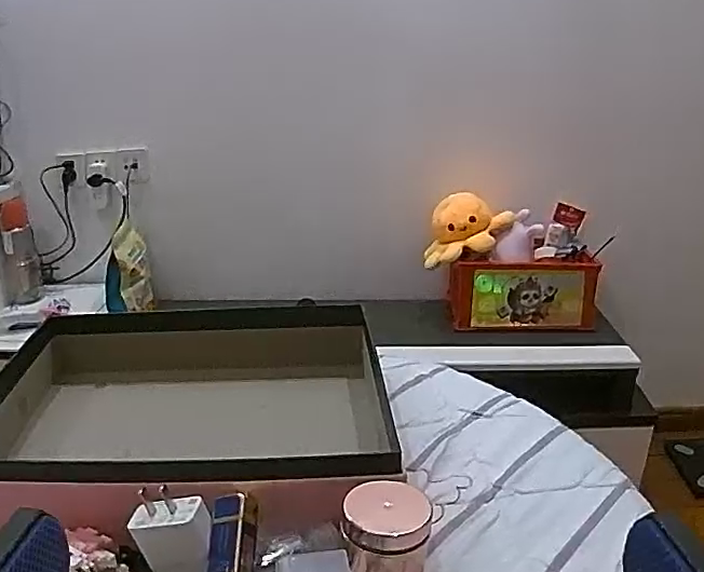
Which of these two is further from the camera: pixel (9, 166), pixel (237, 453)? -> pixel (9, 166)
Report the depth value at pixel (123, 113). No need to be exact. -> 1.5 m
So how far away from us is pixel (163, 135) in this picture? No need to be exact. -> 1.5 m
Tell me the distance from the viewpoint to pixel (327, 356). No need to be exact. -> 0.6 m
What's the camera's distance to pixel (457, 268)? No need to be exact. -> 1.4 m
